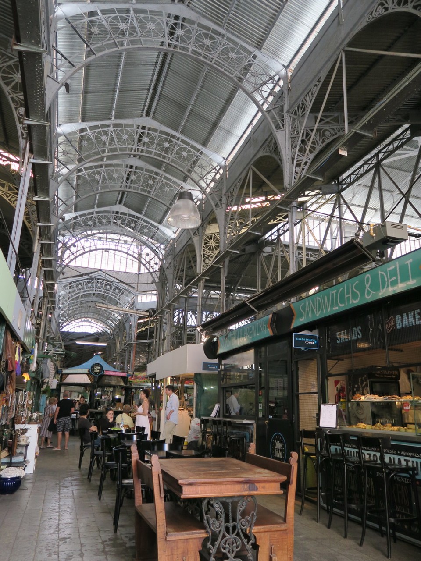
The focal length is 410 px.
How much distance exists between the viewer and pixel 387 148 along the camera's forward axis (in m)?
10.8

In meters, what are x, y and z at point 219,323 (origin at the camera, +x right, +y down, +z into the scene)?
(0.27, 1.29, 12.43)

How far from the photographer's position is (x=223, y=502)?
3.60 metres

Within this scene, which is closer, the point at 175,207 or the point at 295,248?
the point at 175,207

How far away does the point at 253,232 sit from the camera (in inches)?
436

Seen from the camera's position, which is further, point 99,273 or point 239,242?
point 99,273

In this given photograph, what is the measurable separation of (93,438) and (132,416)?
7.39 metres

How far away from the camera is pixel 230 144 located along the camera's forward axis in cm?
1536

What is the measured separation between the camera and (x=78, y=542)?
4.66 metres

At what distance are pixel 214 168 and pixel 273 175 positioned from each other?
248cm

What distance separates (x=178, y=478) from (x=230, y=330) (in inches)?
391

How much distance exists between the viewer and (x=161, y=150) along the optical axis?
58.2ft

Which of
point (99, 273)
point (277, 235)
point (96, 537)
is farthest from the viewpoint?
point (99, 273)

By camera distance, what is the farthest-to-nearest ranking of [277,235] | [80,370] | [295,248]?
[80,370] → [277,235] → [295,248]

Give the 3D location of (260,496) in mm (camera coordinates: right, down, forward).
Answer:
(876, 3810, 7305)

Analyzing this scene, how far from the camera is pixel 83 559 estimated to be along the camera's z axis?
4.15 metres

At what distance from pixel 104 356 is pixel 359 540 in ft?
205

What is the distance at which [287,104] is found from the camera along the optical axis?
10.1m

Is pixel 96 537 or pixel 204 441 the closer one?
pixel 96 537

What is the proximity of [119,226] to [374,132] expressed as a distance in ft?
63.9

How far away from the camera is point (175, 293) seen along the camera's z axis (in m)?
21.1

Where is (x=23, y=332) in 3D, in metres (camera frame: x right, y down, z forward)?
(-4.43, 1.24, 9.85)

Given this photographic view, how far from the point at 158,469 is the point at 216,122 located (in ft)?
44.8
